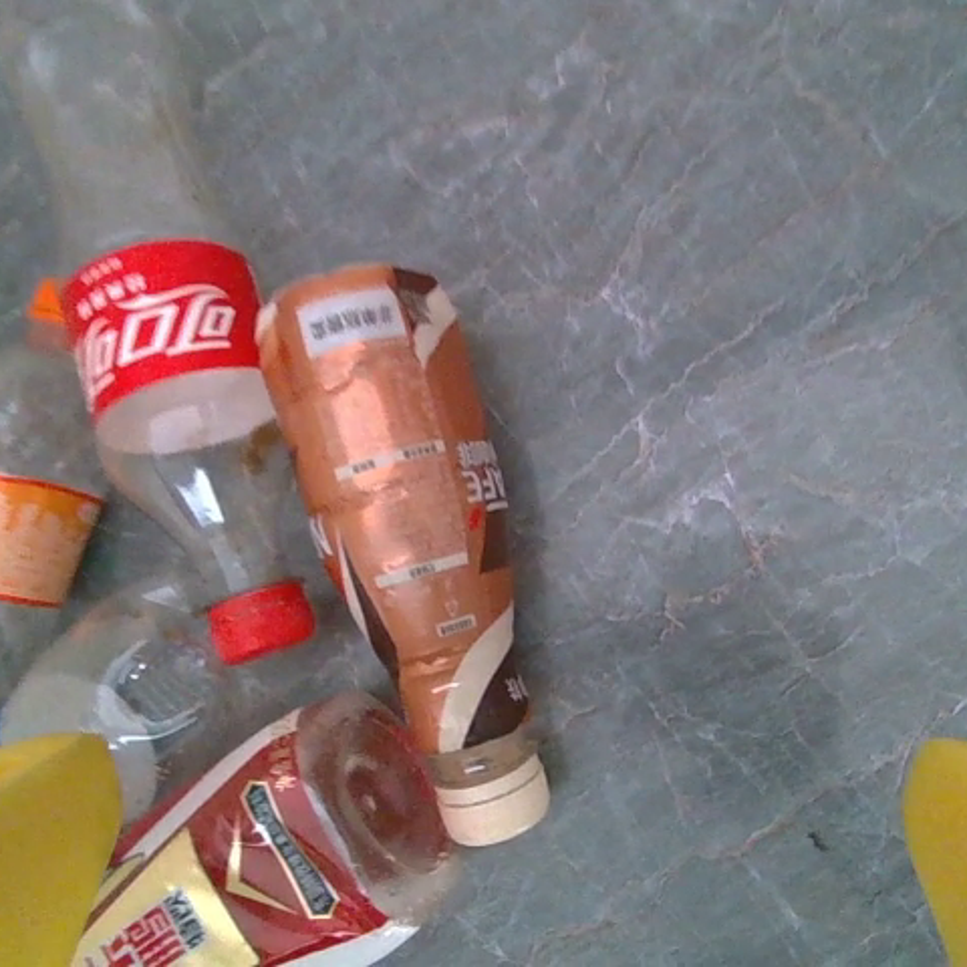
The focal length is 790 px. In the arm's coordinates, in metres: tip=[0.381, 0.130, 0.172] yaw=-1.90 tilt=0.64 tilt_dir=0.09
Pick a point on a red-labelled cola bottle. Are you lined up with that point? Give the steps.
Red-labelled cola bottle: at (162, 333)
Where the gripper would land, going straight down: (658, 650)
Gap right in the image ≈ -0.134 m
Gap up in the image ≈ 0.093 m
Image right, in the arm's axes = (cos(yaw), sin(yaw)) = (cos(-1.90), sin(-1.90)) = (-0.323, -0.946)
Image up, in the arm's axes = (-sin(yaw), cos(yaw)) = (0.946, -0.323)
Move = gap right × image right + gap up × image up = -0.134 × (-0.323, -0.946) + 0.093 × (0.946, -0.323) = (0.131, 0.097) m
Goal = tip + move = (0.381, 0.130) + (0.131, 0.097) = (0.512, 0.227) m
Distance to move = √(0.131² + 0.097²) = 0.163 m
Lined up (within 0.02 m)? 0.163 ≥ 0.02, so no
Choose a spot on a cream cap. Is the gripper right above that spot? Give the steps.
Cream cap: at (494, 802)
Where the gripper would land, going straight down: (658, 650)
Gap right in the image ≈ -0.043 m
Gap up in the image ≈ -0.039 m
Image right, in the arm's axes = (cos(yaw), sin(yaw)) = (cos(-1.90), sin(-1.90)) = (-0.323, -0.946)
Image up, in the arm's axes = (-sin(yaw), cos(yaw)) = (0.946, -0.323)
Move = gap right × image right + gap up × image up = -0.043 × (-0.323, -0.946) + (-0.039) × (0.946, -0.323) = (-0.023, 0.053) m
Goal = tip + move = (0.381, 0.130) + (-0.023, 0.053) = (0.358, 0.183) m
Distance to move = √((-0.023)² + 0.053²) = 0.058 m
Lined up (within 0.02 m)? 0.058 ≥ 0.02, so no
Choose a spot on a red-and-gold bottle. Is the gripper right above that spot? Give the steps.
Red-and-gold bottle: at (258, 867)
Where the gripper would land, going straight down: (658, 650)
Gap right in the image ≈ -0.094 m
Gap up in the image ≈ -0.050 m
Image right, in the arm's axes = (cos(yaw), sin(yaw)) = (cos(-1.90), sin(-1.90)) = (-0.323, -0.946)
Image up, in the arm's axes = (-sin(yaw), cos(yaw)) = (0.946, -0.323)
Move = gap right × image right + gap up × image up = -0.094 × (-0.323, -0.946) + (-0.050) × (0.946, -0.323) = (-0.017, 0.105) m
Goal = tip + move = (0.381, 0.130) + (-0.017, 0.105) = (0.364, 0.235) m
Distance to move = √((-0.017)² + 0.105²) = 0.106 m
Lined up (within 0.02 m)? 0.106 ≥ 0.02, so no
